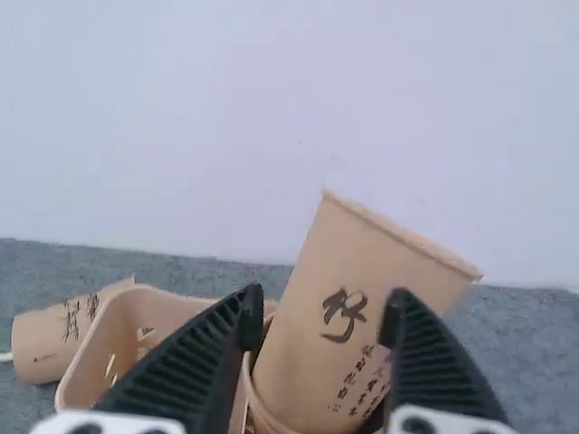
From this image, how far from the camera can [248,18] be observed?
34.9cm

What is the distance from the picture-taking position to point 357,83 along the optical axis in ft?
1.267

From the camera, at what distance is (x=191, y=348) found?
0.096 metres

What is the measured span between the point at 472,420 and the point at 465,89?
0.383m

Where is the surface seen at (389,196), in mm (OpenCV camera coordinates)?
(103, -24, 462)

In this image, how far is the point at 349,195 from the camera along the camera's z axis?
458mm

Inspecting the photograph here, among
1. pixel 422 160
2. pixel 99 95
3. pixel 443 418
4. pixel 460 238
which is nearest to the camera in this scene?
pixel 443 418

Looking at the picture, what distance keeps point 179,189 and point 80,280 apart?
0.429 feet

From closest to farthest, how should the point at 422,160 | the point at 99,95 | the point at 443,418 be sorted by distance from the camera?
the point at 443,418, the point at 99,95, the point at 422,160

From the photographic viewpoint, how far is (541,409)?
1.219 ft

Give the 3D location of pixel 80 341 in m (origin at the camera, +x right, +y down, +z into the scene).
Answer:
(-0.160, 0.091, 0.302)

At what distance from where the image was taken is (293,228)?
0.480 metres

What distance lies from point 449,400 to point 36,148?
0.448 m

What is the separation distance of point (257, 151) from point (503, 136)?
10.07 inches

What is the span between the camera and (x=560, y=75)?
389 millimetres

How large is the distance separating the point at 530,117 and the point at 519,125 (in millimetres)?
12

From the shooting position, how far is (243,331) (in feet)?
0.371

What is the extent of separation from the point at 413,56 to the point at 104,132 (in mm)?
303

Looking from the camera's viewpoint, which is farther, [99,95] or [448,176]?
[448,176]

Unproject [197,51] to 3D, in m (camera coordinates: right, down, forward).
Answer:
(-0.089, -0.147, 0.363)

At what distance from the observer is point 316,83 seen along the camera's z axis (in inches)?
15.13

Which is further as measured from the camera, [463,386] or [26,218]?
[26,218]
